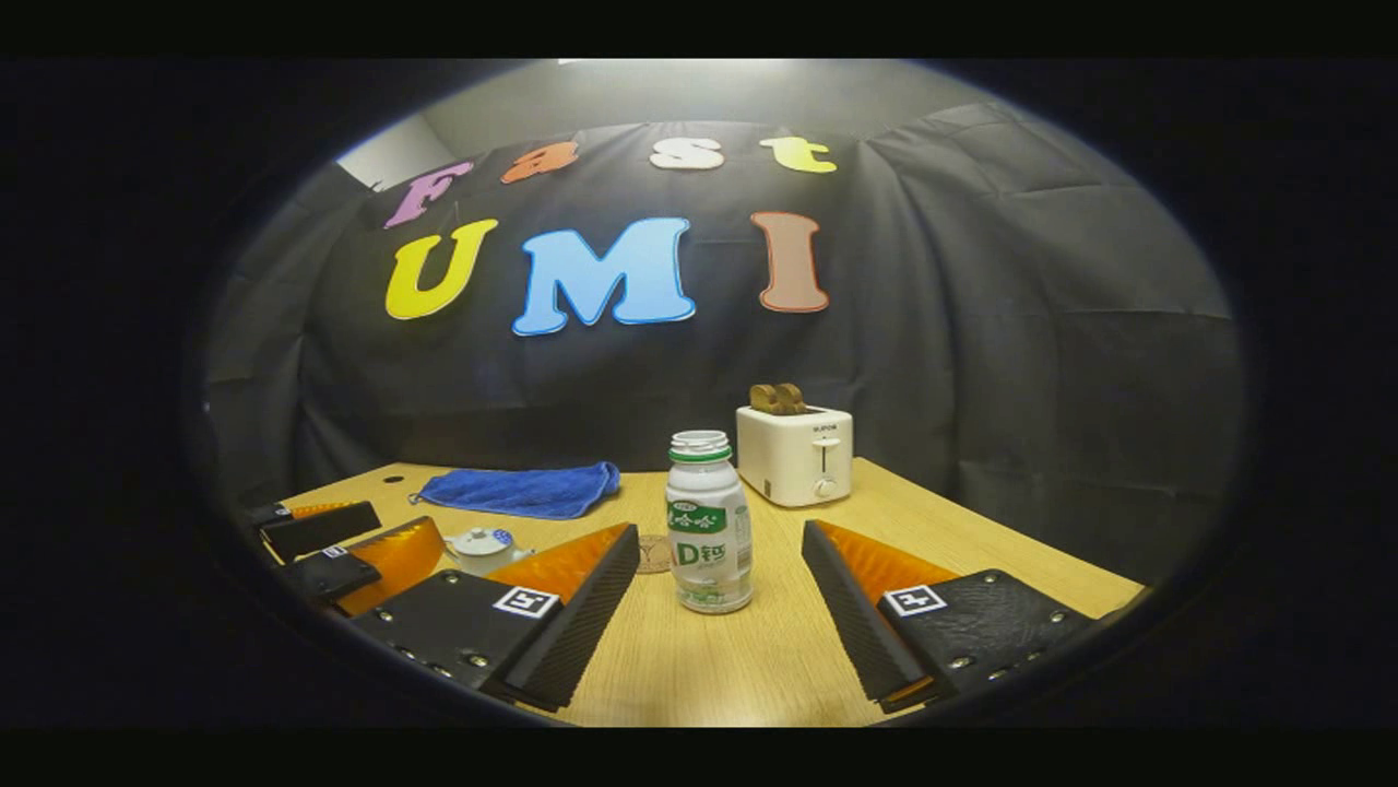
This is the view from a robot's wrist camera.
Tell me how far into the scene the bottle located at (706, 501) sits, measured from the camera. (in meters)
Its depth is about 0.204 meters.

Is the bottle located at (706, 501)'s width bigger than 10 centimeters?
no

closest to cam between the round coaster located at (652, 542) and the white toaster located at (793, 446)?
The round coaster, I think.

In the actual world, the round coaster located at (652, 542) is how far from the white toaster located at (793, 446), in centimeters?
That's roughly 21.8 centimeters.

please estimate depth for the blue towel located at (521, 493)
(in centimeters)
Roughly 44.7 centimeters from the viewpoint.

